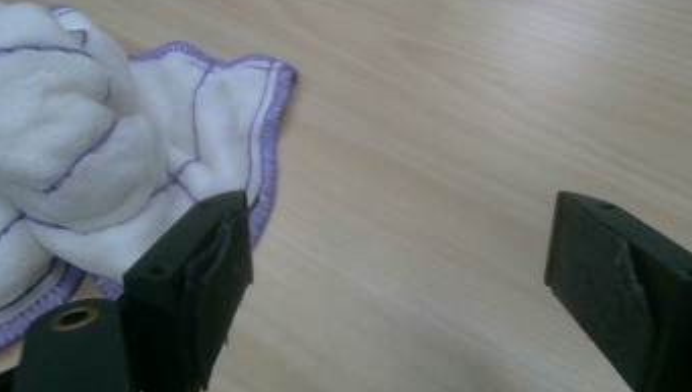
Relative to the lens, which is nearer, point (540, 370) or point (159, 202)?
point (540, 370)

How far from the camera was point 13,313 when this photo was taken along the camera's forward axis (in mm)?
149

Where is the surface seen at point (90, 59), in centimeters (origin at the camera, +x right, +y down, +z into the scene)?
(-8.2, -4.4, 14.2)

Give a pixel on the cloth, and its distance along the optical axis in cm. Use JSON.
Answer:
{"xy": [41, 126], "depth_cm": 13.1}

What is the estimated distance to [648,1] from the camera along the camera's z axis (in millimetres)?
221

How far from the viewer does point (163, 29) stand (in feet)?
0.757

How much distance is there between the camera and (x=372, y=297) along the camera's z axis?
0.146m

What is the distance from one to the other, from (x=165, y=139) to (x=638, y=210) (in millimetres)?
181

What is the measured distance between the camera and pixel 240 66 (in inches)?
7.73

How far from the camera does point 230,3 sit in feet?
0.787

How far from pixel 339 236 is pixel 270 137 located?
0.054 metres

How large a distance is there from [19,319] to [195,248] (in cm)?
11.6

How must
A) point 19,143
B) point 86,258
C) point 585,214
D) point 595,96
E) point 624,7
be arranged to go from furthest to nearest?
point 624,7 → point 595,96 → point 86,258 → point 19,143 → point 585,214

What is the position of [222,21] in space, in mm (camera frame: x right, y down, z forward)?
(-65, -92, 231)

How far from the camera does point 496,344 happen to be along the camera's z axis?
13.5 centimetres

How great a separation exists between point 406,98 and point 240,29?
0.098m

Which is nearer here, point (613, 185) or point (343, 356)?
point (343, 356)

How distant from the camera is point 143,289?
0.065 m
